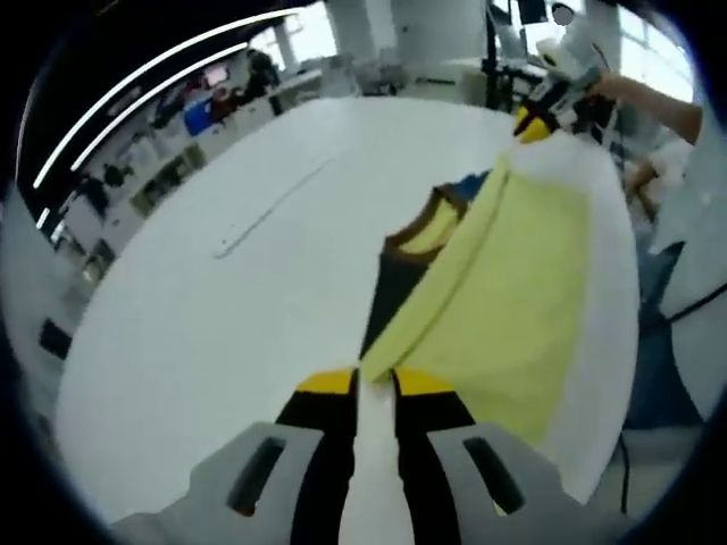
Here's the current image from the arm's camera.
Input: From the camera's point of view, which is nearer: the garment located at (517,295) or the white desk located at (227,307)?
Options: the white desk | the garment
Output: the garment
Input: From the camera's point of view, which is nearer: the spot at pixel (387,281) or the spot at pixel (484,377)?
Options: the spot at pixel (387,281) | the spot at pixel (484,377)
Output: the spot at pixel (484,377)
Input: From the camera's point of view, which is nearer: the spot at pixel (276,357) or the spot at pixel (501,450)?
Options: the spot at pixel (276,357) | the spot at pixel (501,450)
Output: the spot at pixel (501,450)
Input: From the camera's point of view, which is nearer: the spot at pixel (471,235) or the spot at pixel (453,175)?
Options: the spot at pixel (453,175) | the spot at pixel (471,235)
Output: the spot at pixel (471,235)
Input: Along the viewing direction, how far away is the spot at pixel (489,417)?
Options: 15.1 centimetres | 9.9 centimetres | 34.5 centimetres | 22.8 centimetres
Output: 15.1 centimetres
